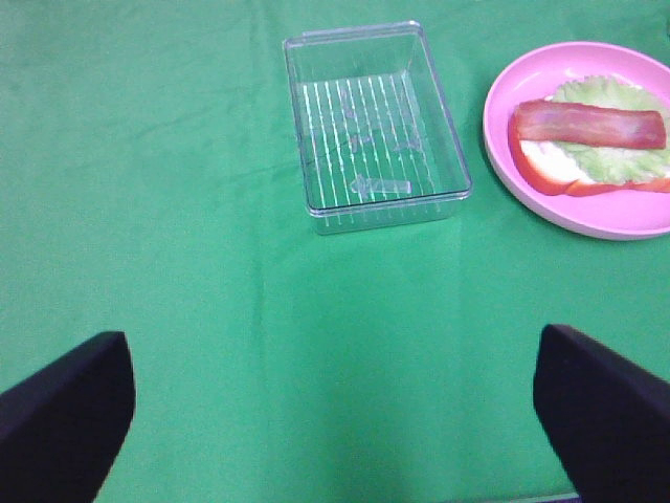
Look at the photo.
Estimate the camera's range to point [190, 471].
Its depth is about 35.6 centimetres.
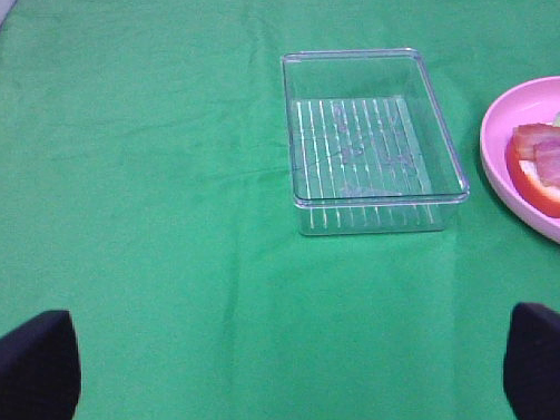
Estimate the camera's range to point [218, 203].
Its depth is about 46.5 centimetres.
